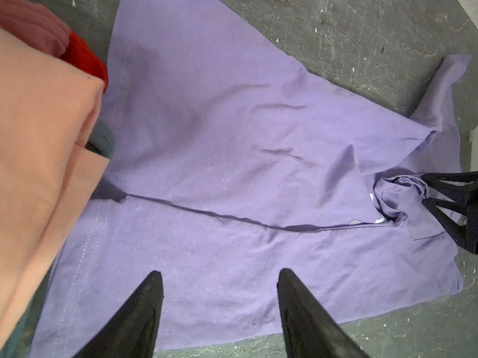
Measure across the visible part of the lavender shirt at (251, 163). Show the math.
Real size ≈ 31.1 cm
Edge pixels: (245, 338), (256, 29)
Size in the image = √((256 − 245)² + (338 − 29)²) = 309 px
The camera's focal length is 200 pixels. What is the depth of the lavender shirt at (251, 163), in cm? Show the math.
Distance from the camera = focal length × real size ÷ size in the image = 200 × 31.1 ÷ 309 = 20.1 cm
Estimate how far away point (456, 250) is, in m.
0.365
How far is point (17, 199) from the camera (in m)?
0.094
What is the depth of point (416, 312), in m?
0.331
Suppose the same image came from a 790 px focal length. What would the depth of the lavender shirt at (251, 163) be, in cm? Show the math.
Distance from the camera = focal length × real size ÷ size in the image = 790 × 31.1 ÷ 309 = 79.5 cm
